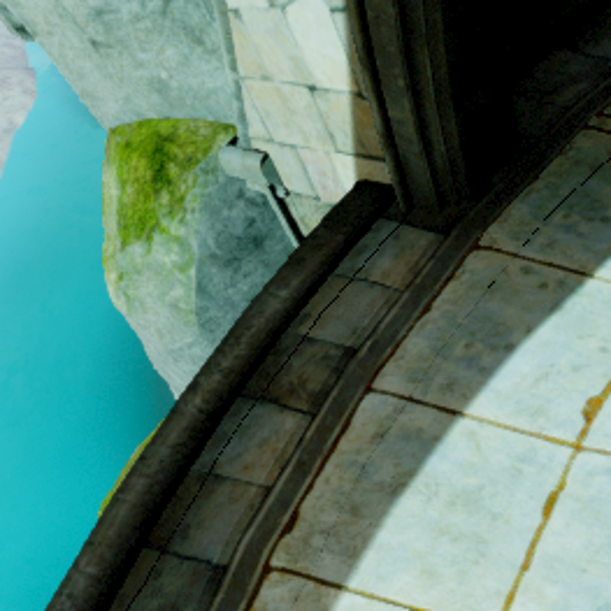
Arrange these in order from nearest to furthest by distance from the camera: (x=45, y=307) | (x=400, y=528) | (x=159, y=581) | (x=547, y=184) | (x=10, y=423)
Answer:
(x=400, y=528) < (x=159, y=581) < (x=547, y=184) < (x=10, y=423) < (x=45, y=307)

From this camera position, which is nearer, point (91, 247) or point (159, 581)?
point (159, 581)

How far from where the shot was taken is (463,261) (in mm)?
3911

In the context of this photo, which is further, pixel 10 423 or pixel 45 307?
pixel 45 307

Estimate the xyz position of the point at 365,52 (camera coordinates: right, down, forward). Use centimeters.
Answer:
(30, -110, 376)

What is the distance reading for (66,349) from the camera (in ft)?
119

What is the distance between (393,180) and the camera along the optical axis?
4.26 meters

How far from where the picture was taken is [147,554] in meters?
3.38

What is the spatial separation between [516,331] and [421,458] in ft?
2.55

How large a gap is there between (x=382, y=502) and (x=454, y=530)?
0.36 m

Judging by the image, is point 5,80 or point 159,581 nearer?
point 159,581

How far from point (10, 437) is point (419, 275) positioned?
3161cm

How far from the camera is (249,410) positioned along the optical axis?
12.4 ft

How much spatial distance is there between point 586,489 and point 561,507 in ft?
0.41

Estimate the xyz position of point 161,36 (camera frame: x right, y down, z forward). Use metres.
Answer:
(-0.95, -1.76, 5.82)

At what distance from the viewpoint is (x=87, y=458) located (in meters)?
30.3

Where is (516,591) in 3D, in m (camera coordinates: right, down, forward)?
(0.78, 1.04, 2.52)

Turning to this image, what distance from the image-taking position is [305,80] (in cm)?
439

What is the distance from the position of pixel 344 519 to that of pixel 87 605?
4.02 feet

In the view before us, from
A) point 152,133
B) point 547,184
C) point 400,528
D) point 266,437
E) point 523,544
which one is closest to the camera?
point 523,544

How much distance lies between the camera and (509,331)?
344cm

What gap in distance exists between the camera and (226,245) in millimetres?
6250

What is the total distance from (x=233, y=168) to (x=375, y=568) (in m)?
3.33
